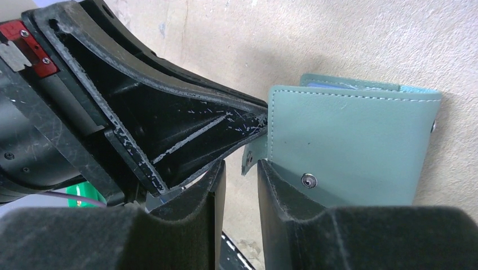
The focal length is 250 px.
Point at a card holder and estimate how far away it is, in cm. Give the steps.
Position in the image: (344, 145)
Opposite edges: (268, 133), (425, 153)
Apparent size = √((425 - 268)² + (153 - 133)²) = 158 px
Actual size ≈ 7.5 cm
Depth = focal length · actual size / apparent size = 250 · 7.5 / 158 = 11.9 cm
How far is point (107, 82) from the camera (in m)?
0.108
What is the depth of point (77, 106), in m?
0.102
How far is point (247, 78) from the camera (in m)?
0.198
